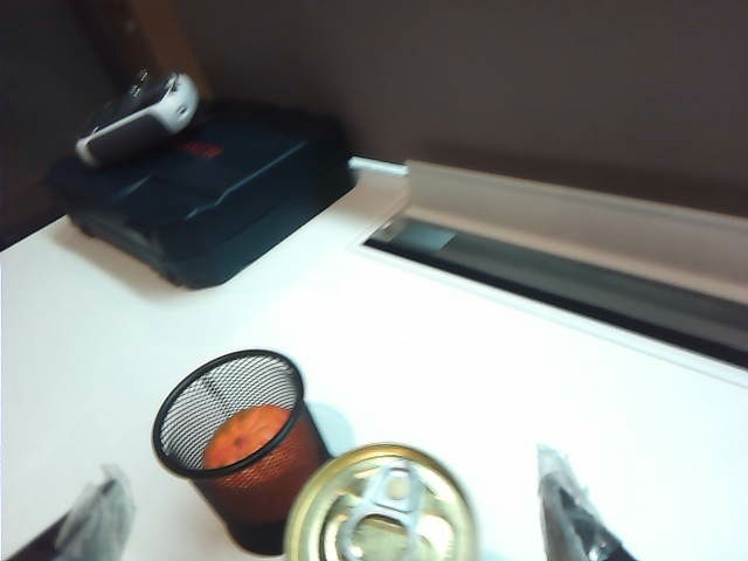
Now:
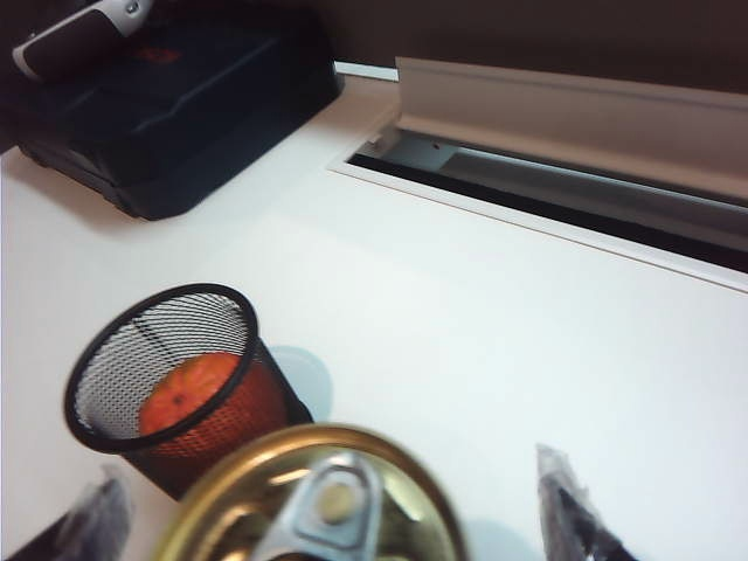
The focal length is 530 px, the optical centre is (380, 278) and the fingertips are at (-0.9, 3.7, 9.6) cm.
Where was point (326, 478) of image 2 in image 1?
[389, 474]
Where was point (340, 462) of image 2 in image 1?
[396, 465]
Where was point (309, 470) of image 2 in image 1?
[378, 469]
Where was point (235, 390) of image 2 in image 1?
[287, 435]
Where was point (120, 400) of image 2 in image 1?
[190, 441]
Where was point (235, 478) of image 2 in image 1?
[335, 473]
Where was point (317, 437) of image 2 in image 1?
[380, 451]
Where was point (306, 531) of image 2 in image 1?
[381, 502]
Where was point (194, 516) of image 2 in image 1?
[313, 494]
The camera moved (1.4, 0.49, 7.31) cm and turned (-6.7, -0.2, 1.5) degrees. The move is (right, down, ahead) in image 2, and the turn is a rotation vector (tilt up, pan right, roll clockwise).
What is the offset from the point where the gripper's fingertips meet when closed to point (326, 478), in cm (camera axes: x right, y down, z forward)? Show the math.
In image 1: (389, 474)
Lens distortion: small
With the camera's turn undone = (389, 474) rotated by (6.7, 0.2, -1.5) degrees = (395, 406)
Parallax in y = 406 - 478 = -72 px
Pixels from centre = 406 - 278 = 128 px
Depth = (focal length * move down - pixels from centre * move ahead) / parallax = (530 * 0.49 - 128 * 7.31) / (-72) = (259.7 - 935.68) / (-72) = -675.98 / (-72) = 9.4 cm
Right of the camera = (x - centre x) * depth / focal length = (326 - 380) * 9.4 / 530 = -1.0 cm
Down from the camera = (y - centre y) * depth / focal length = (478 - 278) * 9.4 / 530 = 3.5 cm
Offset = (right, down, depth) - fingertips = (-1.0, 3.5, 9.4) - (-0.9, 3.7, 9.6) = (-0.1, -0.2, -0.2) cm
Between the fingers? yes
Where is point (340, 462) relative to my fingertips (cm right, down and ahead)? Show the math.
In image 1: (396, 465)
Lens distortion: small
With the camera's turn undone = (396, 465) rotated by (6.7, 0.2, -1.5) degrees = (401, 397)
Parallax in y = 397 - 462 = -65 px
Pixels from centre = 397 - 278 = 119 px
Depth = (focal length * move down - pixels from centre * move ahead) / parallax = (530 * 0.49 - 119 * 7.31) / (-65) = (259.7 - 869.89) / (-65) = -610.19 / (-65) = 9.4 cm
Right of the camera = (x - centre x) * depth / focal length = (340 - 380) * 9.4 / 530 = -0.7 cm
Down from the camera = (y - centre y) * depth / focal length = (462 - 278) * 9.4 / 530 = 3.3 cm
Offset = (right, down, depth) - fingertips = (-0.7, 3.3, 9.4) - (-0.9, 3.7, 9.6) = (0.2, -0.4, -0.2) cm
Between the fingers? yes
